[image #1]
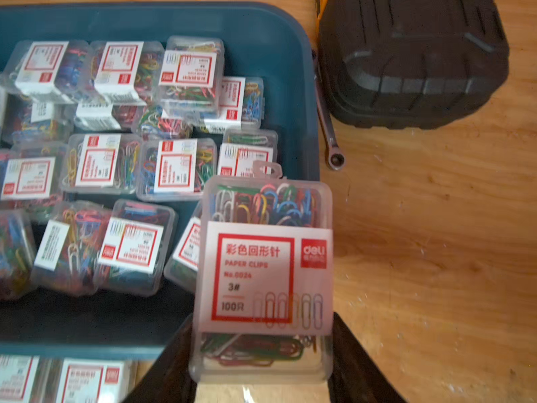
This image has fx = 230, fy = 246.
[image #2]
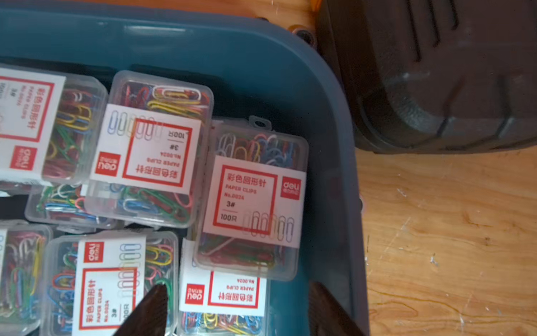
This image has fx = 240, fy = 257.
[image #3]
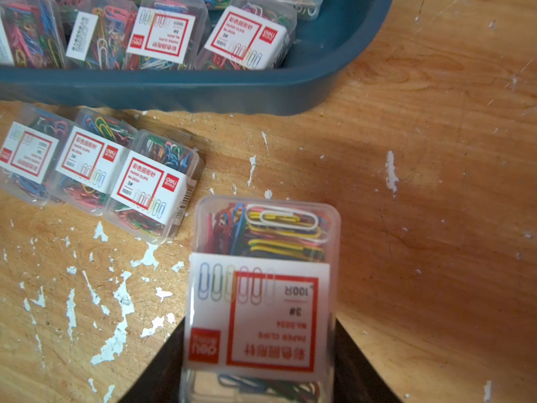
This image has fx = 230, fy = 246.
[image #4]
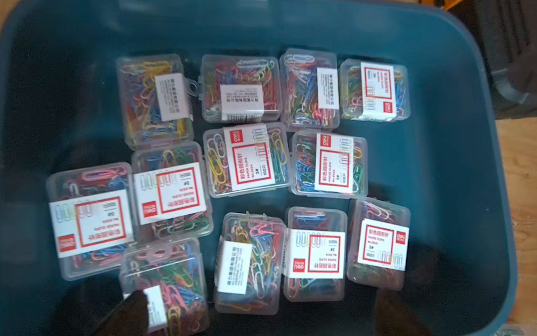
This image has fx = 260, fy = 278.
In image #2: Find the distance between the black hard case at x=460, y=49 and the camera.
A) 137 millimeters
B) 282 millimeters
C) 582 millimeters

A)

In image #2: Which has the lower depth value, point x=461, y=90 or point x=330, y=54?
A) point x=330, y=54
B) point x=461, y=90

B)

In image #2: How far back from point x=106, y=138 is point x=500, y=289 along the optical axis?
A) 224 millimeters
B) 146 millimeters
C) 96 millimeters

C)

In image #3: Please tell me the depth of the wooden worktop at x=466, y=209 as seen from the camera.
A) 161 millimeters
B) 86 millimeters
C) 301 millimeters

A)

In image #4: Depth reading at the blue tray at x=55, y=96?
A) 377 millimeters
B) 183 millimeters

B)

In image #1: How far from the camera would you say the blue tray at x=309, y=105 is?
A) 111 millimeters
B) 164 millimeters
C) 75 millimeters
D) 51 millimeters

B)

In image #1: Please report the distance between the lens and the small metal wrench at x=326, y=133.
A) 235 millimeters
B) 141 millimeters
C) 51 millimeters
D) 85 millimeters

A)

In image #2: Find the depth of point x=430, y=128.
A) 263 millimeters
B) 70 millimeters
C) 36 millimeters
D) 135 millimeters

D)

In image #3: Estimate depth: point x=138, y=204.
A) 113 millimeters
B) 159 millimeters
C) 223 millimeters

B)

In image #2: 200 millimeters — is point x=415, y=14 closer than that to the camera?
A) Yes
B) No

A)

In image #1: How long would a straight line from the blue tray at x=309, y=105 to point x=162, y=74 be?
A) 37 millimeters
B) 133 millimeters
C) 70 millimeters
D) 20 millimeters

B)

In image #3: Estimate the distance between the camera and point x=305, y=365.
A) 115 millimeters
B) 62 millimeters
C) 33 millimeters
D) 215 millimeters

B)

